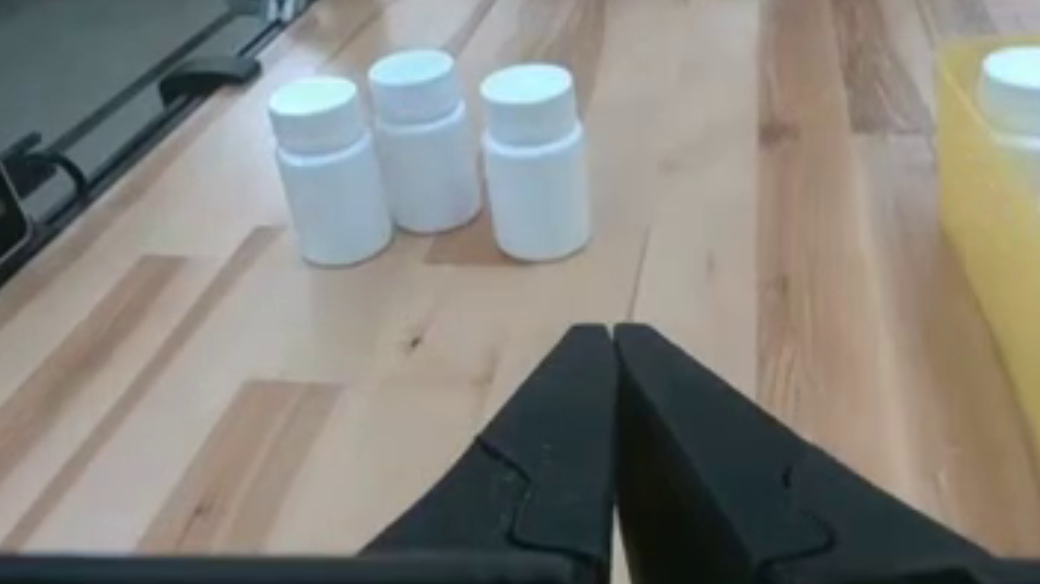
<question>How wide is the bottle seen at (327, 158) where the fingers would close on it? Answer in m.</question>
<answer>0.038 meters.</answer>
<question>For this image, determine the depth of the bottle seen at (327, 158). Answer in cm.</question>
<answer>37.5 centimeters.</answer>
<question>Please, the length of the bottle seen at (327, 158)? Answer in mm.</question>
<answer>77 millimeters.</answer>
